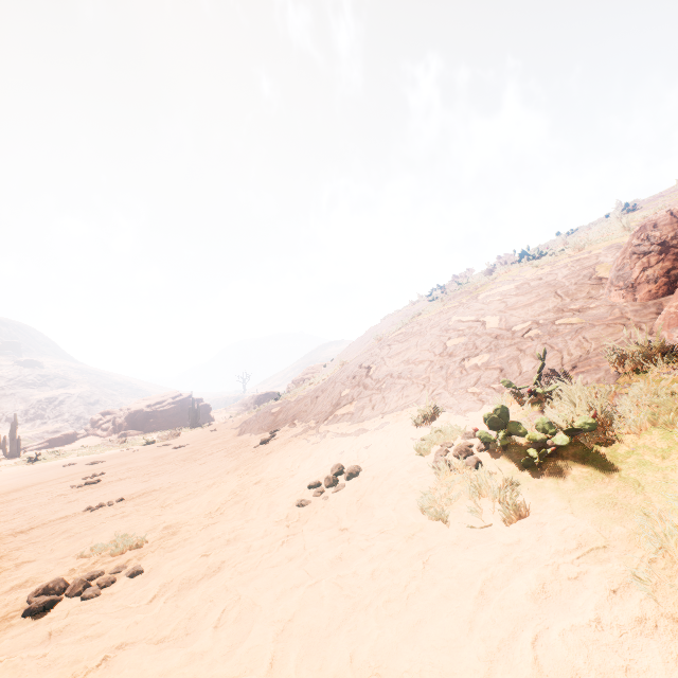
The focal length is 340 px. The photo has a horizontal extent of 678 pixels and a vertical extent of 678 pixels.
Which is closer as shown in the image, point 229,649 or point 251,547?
point 229,649

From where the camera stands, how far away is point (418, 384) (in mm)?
6500

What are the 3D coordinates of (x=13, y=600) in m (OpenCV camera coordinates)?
(-2.77, 2.22, 2.89)

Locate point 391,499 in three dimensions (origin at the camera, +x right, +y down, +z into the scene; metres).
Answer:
(0.50, 1.54, 3.25)

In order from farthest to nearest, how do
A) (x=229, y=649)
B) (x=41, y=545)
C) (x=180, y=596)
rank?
1. (x=41, y=545)
2. (x=180, y=596)
3. (x=229, y=649)

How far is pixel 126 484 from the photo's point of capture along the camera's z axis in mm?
7863

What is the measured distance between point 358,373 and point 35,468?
16.5 metres

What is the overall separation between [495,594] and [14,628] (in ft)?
11.0

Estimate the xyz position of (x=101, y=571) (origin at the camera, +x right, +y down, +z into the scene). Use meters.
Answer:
(-2.21, 2.16, 3.14)

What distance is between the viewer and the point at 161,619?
7.57ft

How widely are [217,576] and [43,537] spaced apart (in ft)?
11.7

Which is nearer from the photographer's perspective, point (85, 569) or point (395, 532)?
point (395, 532)

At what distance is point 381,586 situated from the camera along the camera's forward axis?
2154mm

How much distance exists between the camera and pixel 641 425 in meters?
2.80

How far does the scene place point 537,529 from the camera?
89.6 inches

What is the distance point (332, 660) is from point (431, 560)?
889mm

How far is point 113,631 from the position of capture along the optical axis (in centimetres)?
222

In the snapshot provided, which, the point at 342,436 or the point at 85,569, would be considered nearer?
the point at 85,569

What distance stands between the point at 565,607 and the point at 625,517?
81 centimetres

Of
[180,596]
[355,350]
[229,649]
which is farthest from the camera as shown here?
[355,350]

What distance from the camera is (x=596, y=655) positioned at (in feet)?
4.58

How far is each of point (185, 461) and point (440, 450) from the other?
8956 mm

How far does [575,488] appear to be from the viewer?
2.50m
